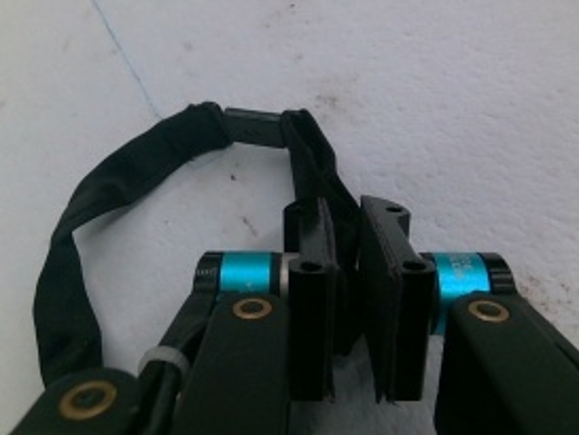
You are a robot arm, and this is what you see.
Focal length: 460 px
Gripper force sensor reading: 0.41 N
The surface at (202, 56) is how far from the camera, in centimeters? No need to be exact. 15 centimeters
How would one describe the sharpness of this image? Somewhat soft and grainy
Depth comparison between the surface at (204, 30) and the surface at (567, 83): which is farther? the surface at (204, 30)
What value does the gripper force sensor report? 0.41 N
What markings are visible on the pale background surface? Dark smudges and specks
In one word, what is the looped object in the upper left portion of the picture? Strap
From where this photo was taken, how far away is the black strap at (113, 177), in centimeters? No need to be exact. 13 centimeters
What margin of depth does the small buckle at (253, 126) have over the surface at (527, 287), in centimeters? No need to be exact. 2 centimeters
